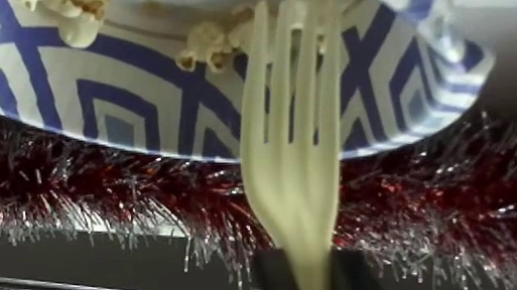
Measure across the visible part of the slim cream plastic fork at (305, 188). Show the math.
True span ~ 2.1 cm
Endpoints: (245, 187), (338, 189)
Apparent span = sqrt((338 - 245)**2 + (189 - 187)**2) = 93 px
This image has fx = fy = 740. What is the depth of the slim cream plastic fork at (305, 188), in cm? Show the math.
Distance = focal length * true span / apparent span = 740 * 2.1 / 93 = 16.7 cm
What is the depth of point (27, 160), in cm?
34.1
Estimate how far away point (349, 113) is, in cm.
20.7
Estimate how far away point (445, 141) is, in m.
0.265
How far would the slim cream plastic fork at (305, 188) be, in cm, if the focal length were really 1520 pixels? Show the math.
Distance = focal length * true span / apparent span = 1520 * 2.1 / 93 = 34.3 cm
